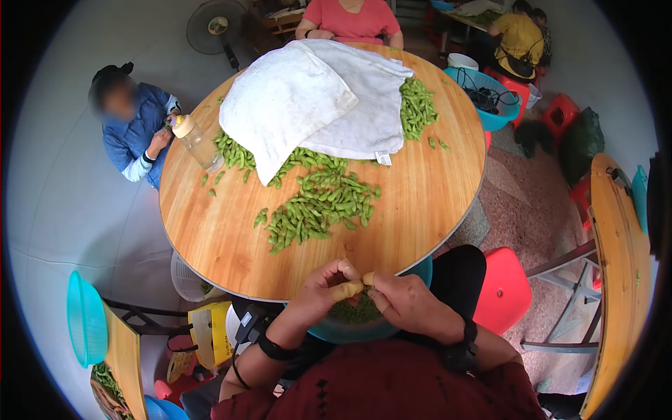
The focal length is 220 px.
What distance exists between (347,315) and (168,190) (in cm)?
70.5

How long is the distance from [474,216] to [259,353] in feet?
4.304

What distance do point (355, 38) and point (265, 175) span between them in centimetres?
93.7

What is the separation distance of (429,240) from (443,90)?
1.791ft

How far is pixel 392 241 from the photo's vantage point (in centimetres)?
40.1

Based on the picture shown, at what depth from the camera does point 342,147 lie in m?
0.451

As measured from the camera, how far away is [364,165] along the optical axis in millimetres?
489

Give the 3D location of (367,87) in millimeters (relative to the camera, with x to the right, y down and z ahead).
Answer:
(75, -273, 440)

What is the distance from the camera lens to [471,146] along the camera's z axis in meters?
0.478

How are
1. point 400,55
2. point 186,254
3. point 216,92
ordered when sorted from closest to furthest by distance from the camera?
point 186,254
point 400,55
point 216,92

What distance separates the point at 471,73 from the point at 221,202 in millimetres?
1206

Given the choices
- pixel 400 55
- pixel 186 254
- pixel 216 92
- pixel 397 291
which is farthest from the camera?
pixel 216 92

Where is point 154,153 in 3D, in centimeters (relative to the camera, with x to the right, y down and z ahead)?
(-76.9, -22.5, 65.8)

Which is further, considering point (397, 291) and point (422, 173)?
point (422, 173)

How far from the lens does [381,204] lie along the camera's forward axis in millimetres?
440

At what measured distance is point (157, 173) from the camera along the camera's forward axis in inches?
30.69

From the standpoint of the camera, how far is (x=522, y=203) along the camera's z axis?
1109 millimetres

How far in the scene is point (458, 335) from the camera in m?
0.227

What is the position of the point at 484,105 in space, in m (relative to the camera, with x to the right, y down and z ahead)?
(0.706, -0.475, 0.753)

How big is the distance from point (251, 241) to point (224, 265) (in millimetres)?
87

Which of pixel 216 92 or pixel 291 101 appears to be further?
pixel 216 92

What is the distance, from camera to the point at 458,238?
1093 millimetres
